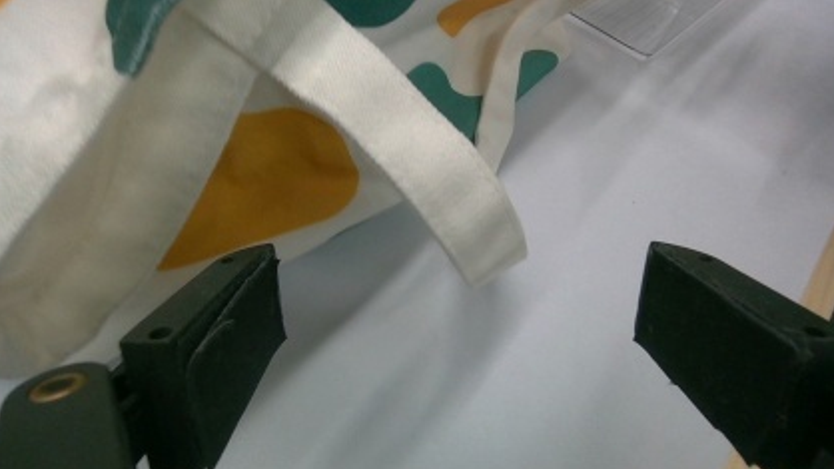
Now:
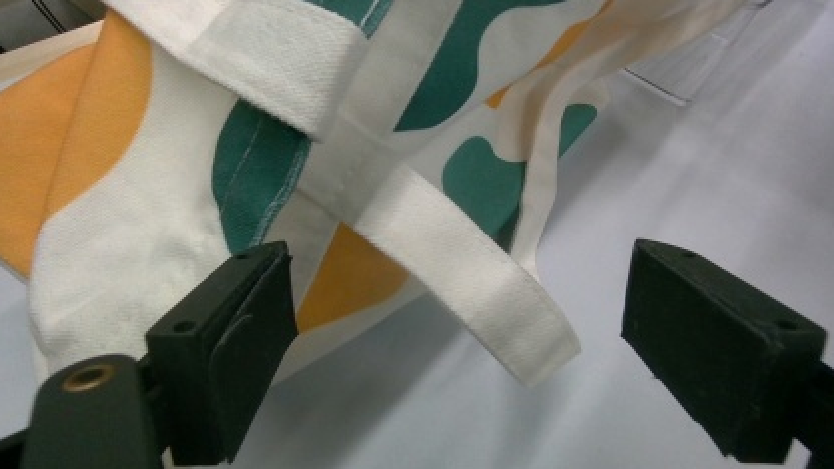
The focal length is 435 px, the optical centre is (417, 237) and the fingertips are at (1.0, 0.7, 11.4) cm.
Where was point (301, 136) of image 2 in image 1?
out of view
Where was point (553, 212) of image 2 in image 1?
[511, 149]
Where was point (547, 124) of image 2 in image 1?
[506, 60]
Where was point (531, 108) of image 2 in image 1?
[491, 48]
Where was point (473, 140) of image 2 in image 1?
[428, 67]
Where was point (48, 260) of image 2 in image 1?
out of view
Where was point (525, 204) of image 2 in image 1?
[481, 136]
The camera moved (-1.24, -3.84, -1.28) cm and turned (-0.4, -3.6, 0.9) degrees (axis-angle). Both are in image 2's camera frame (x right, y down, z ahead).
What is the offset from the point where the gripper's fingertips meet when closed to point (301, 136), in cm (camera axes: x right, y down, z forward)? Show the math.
In image 1: out of view, so can't triangulate
Estimated depth ≈ 10.4 cm
Right of the camera = (x − centre x) × depth / focal length = (301 − 417) × 10.4 / 435 = -2.8 cm
Down from the camera = (y − centre y) × depth / focal length = (136 − 237) × 10.4 / 435 = -2.4 cm
Offset = (right, down, depth) − fingertips = (-2.8, -2.4, 10.4) − (1.0, 0.7, 11.4) = (-3.8, -3.1, -1.0) cm
Would the fingertips close on that exact spot? no
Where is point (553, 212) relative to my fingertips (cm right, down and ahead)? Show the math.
In image 1: (511, 149)
Lens distortion: small
Without the rotation = (511, 149) rotated by (0.4, 3.6, -0.9) degrees = (539, 143)
Parallax in y = 143 − 212 = -69 px
Pixels from centre = 143 − 237 = -94 px
Depth = (focal length × move down − pixels from centre × move ahead) / parallax = (435 × (-3.84) − (-94) × (-1.28)) / (-69) = (-1670.4 − 120.32) / (-69) = -1790.72 / (-69) = 26.0 cm
Right of the camera = (x − centre x) × depth / focal length = (553 − 417) × 26.0 / 435 = 8.1 cm
Down from the camera = (y − centre y) × depth / focal length = (212 − 237) × 26.0 / 435 = -1.5 cm
Offset = (right, down, depth) − fingertips = (8.1, -1.5, 26.0) − (1.0, 0.7, 11.4) = (7.1, -2.2, 14.6) cm
Would the fingertips close on that exact spot? no
